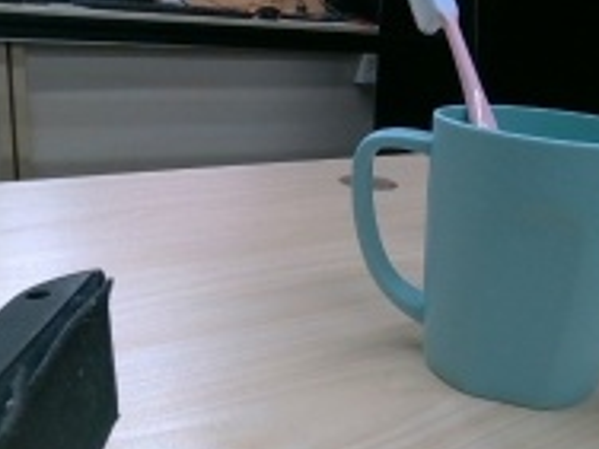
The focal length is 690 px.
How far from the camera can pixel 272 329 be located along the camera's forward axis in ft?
0.990

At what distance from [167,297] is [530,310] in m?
0.167

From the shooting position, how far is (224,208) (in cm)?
47.5

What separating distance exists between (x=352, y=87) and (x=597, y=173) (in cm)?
171.6

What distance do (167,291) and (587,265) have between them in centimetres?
19.2

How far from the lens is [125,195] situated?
485 millimetres

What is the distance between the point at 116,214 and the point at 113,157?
1.164m

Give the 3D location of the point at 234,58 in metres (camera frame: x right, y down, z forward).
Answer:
(-0.153, -0.387, 1.654)

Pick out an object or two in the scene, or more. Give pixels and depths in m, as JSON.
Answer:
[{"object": "mug", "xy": [527, 256], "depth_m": 0.232}]

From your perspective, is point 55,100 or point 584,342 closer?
point 584,342

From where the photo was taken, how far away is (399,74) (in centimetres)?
146.4

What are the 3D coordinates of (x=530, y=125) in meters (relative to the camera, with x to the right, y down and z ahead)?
(0.098, -0.041, 0.294)

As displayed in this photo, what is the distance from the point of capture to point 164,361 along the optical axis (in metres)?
0.269

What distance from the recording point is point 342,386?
0.849 ft

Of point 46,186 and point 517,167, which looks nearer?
point 517,167

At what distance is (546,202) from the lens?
0.223m

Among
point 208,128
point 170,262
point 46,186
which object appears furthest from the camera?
point 208,128

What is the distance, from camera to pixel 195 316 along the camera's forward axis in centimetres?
30.8
